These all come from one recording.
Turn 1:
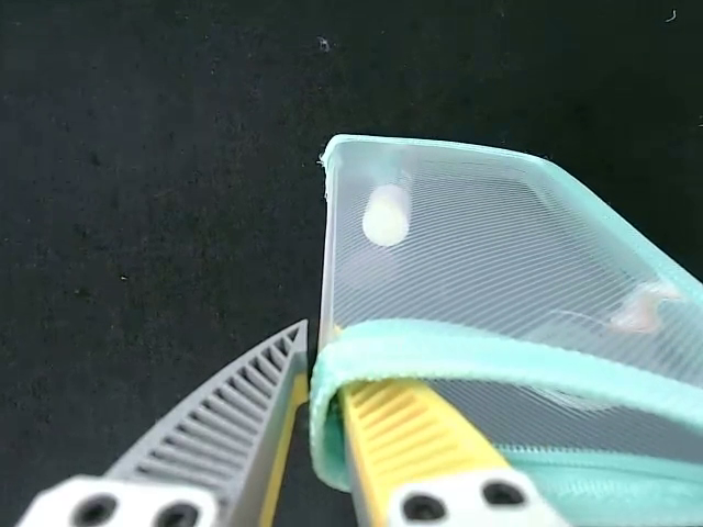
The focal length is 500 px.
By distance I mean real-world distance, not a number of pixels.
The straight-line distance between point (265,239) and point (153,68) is 118 mm.
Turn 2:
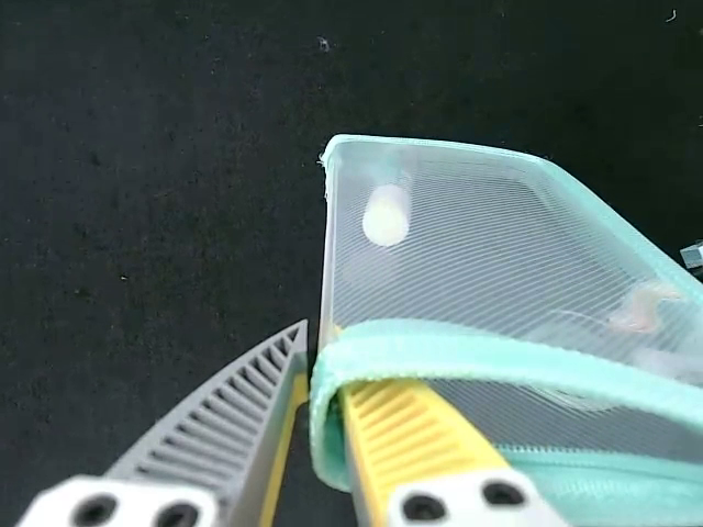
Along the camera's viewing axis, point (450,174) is 264 mm out.
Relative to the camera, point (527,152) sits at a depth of 285 mm.
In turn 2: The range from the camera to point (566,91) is 288 mm.
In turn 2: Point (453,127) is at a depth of 286 mm.
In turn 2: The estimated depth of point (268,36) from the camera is 289 mm.
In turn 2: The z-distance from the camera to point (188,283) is 277 mm.
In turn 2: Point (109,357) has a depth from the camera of 275 mm.
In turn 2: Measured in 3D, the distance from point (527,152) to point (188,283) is 205 mm.
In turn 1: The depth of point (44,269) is 279 mm.
